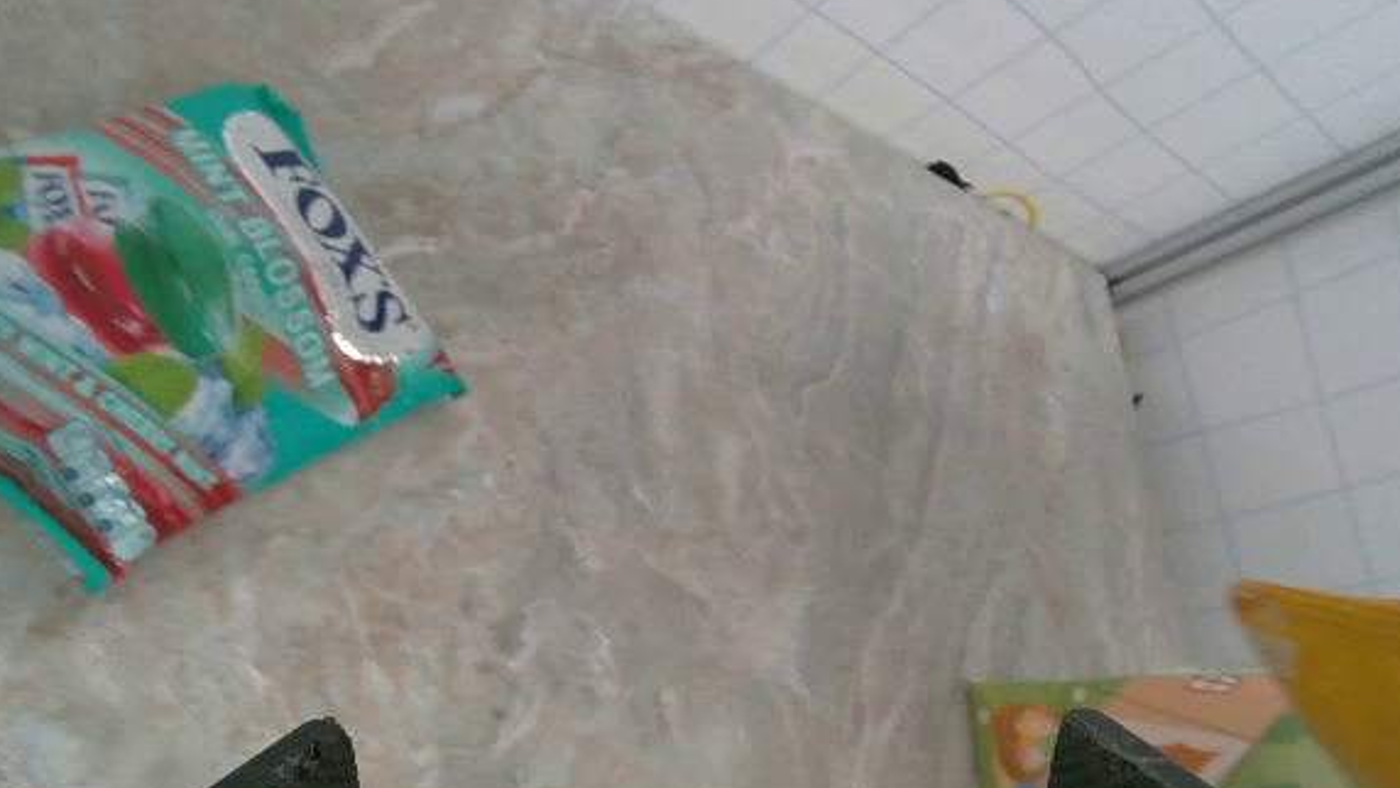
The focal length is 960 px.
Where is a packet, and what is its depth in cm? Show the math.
Position in the image: (157, 319)
Edges: (51, 138), (244, 495)
Apparent size = √((244 − 51)² + (495 − 138)²) = 406 px
Physical size ≈ 12.1 cm
Depth = focal length × physical size / apparent size = 960 × 12.1 / 406 = 28.6 cm
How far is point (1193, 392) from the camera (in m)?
0.82
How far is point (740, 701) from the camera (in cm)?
42.5
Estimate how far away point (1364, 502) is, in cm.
70.3
